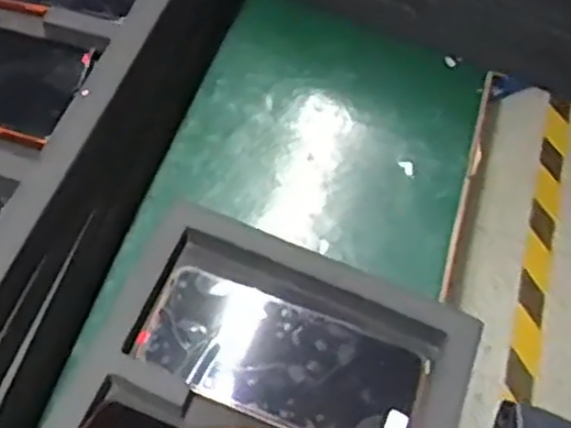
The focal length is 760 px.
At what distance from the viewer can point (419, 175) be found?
2.032ft

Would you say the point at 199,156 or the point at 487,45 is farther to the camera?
the point at 487,45

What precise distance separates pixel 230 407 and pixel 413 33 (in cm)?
38.1

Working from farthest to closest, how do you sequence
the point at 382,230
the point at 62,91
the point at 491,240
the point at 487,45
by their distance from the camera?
the point at 491,240
the point at 487,45
the point at 382,230
the point at 62,91

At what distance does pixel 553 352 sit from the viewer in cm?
143.8

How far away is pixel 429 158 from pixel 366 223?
8.3 cm

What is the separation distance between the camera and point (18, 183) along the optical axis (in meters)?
0.392

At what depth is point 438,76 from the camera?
699 mm

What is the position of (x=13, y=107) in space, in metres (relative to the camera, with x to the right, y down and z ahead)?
(-0.165, -0.064, 0.442)

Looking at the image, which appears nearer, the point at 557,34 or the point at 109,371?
the point at 109,371

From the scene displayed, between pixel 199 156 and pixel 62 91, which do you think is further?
pixel 199 156

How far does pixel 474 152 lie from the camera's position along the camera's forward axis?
63.9 centimetres

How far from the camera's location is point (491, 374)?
1385mm

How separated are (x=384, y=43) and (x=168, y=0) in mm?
284

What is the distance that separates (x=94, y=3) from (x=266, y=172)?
19.3 cm

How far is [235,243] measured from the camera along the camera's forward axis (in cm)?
54.1

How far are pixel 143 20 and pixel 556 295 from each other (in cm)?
119.1

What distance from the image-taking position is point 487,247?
4.809 feet

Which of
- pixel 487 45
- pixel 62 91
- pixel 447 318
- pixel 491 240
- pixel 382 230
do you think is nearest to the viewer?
pixel 62 91

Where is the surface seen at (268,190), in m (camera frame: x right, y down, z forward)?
(-0.014, -0.018, 0.595)

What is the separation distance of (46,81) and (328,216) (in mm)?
240

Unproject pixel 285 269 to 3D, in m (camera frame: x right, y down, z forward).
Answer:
(-0.001, 0.037, 0.538)

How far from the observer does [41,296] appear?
41.9cm
